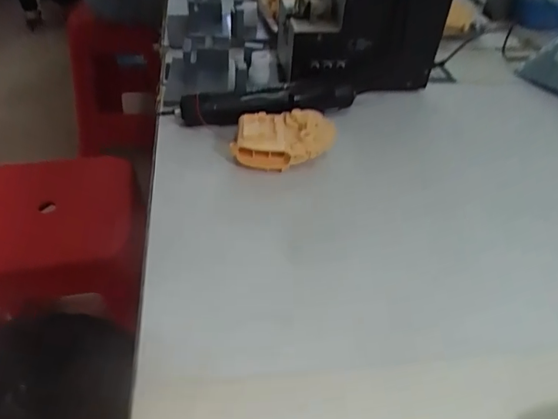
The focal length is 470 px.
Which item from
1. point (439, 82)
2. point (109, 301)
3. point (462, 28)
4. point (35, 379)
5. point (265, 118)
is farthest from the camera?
point (109, 301)

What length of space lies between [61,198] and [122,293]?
0.755 ft

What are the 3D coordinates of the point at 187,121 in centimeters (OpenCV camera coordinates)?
(-10.2, -9.8, 52.3)

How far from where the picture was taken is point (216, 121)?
52.8cm

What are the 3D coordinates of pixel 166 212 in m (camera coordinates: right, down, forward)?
(-0.150, 0.004, 0.623)

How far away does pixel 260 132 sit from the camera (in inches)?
19.01

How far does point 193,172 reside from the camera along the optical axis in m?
0.532

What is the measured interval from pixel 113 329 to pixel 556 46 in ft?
2.226

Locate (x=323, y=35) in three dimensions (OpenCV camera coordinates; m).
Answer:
(0.051, -0.200, 0.538)

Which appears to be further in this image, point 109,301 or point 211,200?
point 109,301

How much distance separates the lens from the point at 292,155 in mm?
454

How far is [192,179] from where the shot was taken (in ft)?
1.789

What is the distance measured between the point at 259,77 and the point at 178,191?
0.181 metres

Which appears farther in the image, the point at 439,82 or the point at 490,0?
the point at 490,0

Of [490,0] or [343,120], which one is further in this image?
[490,0]

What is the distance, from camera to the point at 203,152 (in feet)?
1.634

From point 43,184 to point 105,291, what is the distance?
24.5cm

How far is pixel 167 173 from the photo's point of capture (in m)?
0.568

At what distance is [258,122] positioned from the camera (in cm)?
49.0

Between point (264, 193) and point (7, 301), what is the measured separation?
1.705 feet

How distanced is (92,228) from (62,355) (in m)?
0.364

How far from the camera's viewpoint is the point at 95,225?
88.2cm

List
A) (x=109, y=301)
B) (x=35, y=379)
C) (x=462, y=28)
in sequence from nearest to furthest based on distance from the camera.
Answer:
(x=35, y=379) < (x=462, y=28) < (x=109, y=301)
